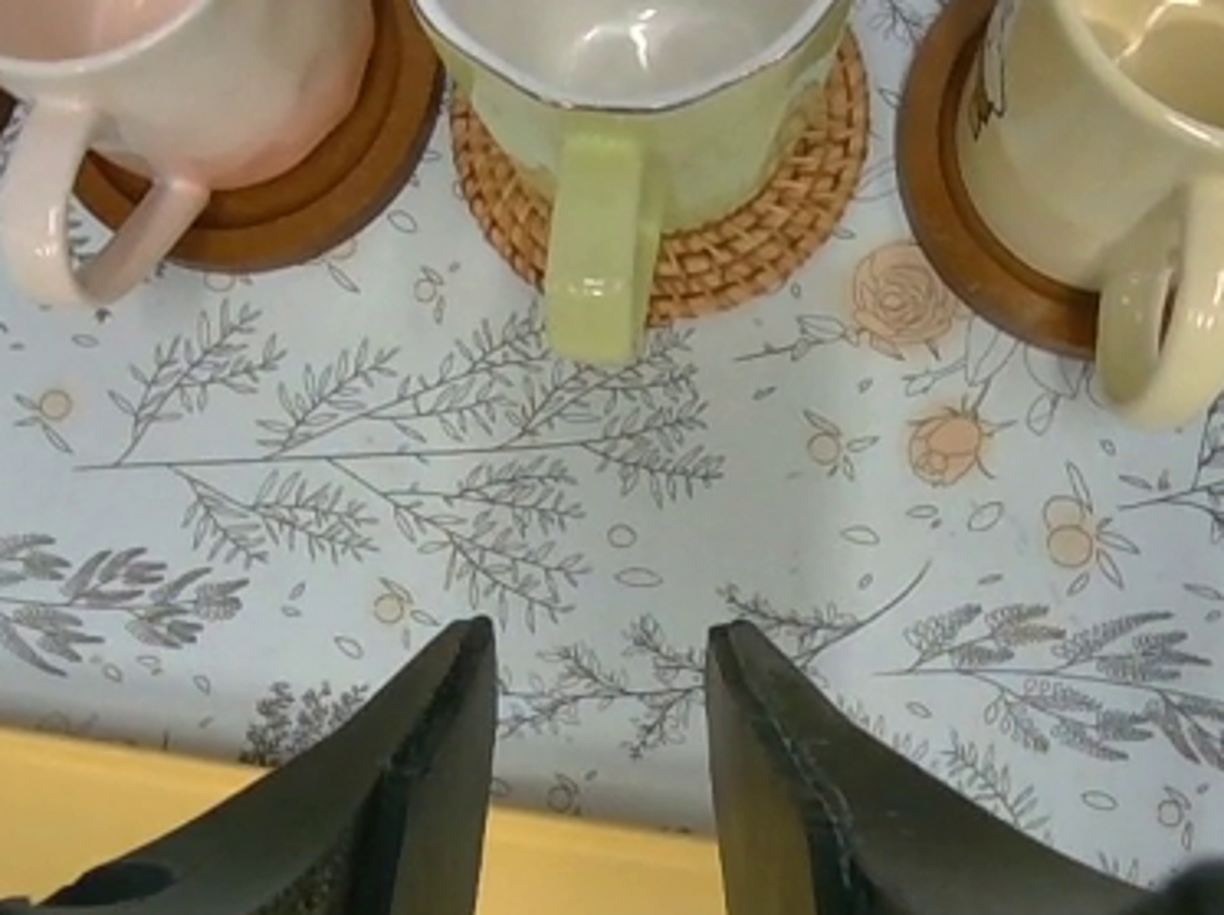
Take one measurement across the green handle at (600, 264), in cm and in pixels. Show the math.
True size ≈ 3.9 cm
Edges: (586, 358), (620, 134)
Apparent size = sqrt((620 - 586)^2 + (358 - 134)^2) = 227 px
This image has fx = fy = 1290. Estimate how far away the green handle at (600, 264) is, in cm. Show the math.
Depth = focal length * true size / apparent size = 1290 * 3.9 / 227 = 22.2 cm
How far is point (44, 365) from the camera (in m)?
0.344
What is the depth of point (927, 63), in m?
0.317
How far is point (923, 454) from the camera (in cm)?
31.8
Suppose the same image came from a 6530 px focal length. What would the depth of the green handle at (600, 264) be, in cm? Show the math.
Depth = focal length * true size / apparent size = 6530 * 3.9 / 227 = 112.2 cm
